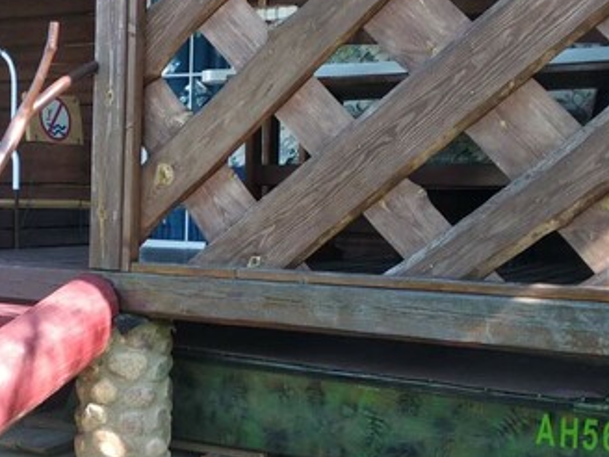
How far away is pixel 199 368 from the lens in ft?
13.6

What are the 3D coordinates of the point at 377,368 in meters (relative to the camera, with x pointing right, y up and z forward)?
(0.27, -0.54, 3.94)

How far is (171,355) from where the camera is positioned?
4060 mm

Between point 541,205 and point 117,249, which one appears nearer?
point 541,205

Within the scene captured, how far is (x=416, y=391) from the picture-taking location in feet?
12.5

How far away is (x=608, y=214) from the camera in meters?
3.19

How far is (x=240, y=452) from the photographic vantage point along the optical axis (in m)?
4.14

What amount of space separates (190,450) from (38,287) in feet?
3.14

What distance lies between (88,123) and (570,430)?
4.19 metres

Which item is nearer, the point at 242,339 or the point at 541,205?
the point at 541,205

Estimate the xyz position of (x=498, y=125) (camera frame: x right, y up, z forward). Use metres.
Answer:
(0.61, 0.33, 3.32)

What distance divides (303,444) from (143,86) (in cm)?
153

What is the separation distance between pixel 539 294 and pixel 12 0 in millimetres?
4763

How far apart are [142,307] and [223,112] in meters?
0.79

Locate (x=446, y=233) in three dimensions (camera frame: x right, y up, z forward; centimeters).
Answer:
(46, -1, 338)

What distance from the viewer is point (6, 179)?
6.57 m

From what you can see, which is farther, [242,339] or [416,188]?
[242,339]

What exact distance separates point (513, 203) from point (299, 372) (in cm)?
116

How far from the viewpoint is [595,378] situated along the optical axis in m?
3.80

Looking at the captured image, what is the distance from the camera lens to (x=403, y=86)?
11.1 ft

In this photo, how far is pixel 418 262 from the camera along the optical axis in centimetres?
340
